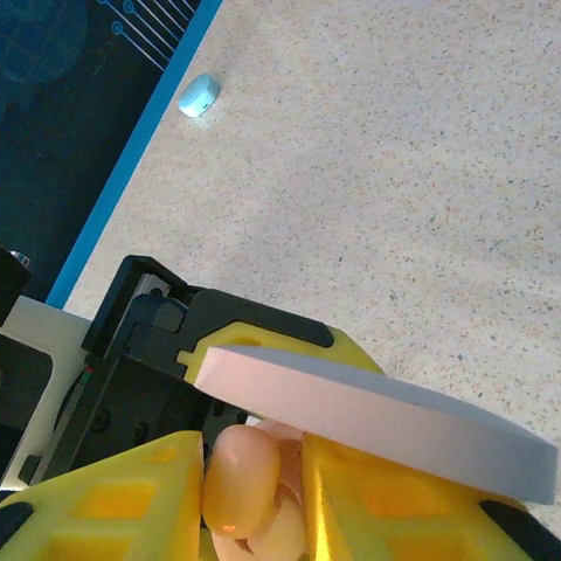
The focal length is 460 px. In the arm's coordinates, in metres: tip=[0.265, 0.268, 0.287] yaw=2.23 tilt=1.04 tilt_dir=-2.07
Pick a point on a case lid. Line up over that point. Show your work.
Case lid: at (373, 415)
Spot straight below the gripper: (252, 455)
Error right in the image ≈ 0.035 m
Error up in the image ≈ 0.001 m
Image right, in the arm's axes = (cos(yaw), sin(yaw)) = (cos(2.23), sin(2.23)) = (-0.612, 0.790)
Image up, in the arm's axes = (-sin(yaw), cos(yaw)) = (-0.790, -0.612)
Move = error right * image right + error up * image up = 0.035 * (-0.612, 0.790) + 0.001 * (-0.790, -0.612) = (-0.022, 0.027) m
New position = tip + move = (0.265, 0.268) + (-0.022, 0.027) = (0.243, 0.295) m
Length of the move = sqrt((-0.022)^2 + 0.027^2) = 0.035 m
Lined up to begin with (within 0.02 m)? 0.035 >= 0.02, so no
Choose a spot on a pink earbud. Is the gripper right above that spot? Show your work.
Pink earbud: at (242, 479)
Spot straight below the gripper: (252, 455)
Error right in the image ≈ 0.004 m
Error up in the image ≈ -0.005 m
Image right, in the arm's axes = (cos(yaw), sin(yaw)) = (cos(2.23), sin(2.23)) = (-0.612, 0.790)
Image up, in the arm's axes = (-sin(yaw), cos(yaw)) = (-0.790, -0.612)
Move = error right * image right + error up * image up = 0.004 * (-0.612, 0.790) + (-0.005) * (-0.790, -0.612) = (0.002, 0.006) m
New position = tip + move = (0.265, 0.268) + (0.002, 0.006) = (0.267, 0.274) m
Length of the move = sqrt(0.002^2 + 0.006^2) = 0.006 m
Lined up (within 0.02 m)? 0.006 < 0.02, so yes
